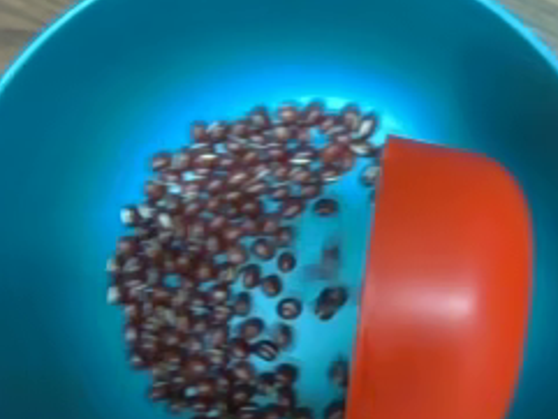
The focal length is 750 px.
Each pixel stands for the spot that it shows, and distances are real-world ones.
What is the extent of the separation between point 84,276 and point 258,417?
0.07 m

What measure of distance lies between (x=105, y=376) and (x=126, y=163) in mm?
64

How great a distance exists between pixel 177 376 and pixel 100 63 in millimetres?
95

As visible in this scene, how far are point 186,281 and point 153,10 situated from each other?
8.2 centimetres

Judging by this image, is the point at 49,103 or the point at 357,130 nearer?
the point at 49,103

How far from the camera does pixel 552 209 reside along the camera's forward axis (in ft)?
0.64

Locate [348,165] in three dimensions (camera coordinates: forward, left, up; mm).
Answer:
(234, -22, 13)

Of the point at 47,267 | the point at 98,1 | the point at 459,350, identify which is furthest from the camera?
the point at 47,267

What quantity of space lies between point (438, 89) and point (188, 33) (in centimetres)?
7.1

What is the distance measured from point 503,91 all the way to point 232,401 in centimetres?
12.2

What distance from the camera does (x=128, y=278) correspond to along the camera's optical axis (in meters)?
0.24

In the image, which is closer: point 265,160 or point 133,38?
point 133,38

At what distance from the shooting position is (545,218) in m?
0.20

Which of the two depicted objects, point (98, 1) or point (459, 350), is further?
point (98, 1)

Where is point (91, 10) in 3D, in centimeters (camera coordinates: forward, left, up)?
(18.5, 4.3, 4.6)

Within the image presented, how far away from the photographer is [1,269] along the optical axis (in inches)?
7.94

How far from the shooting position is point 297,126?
0.775 ft

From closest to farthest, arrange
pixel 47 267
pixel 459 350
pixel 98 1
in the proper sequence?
pixel 459 350
pixel 98 1
pixel 47 267

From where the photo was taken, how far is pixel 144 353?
235 millimetres

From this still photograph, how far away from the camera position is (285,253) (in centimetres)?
23.6

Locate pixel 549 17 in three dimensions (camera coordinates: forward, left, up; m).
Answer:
(0.275, -0.101, 0.072)

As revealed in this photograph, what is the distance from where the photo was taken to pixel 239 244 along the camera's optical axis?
0.23 m

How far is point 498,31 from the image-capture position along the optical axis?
176 mm
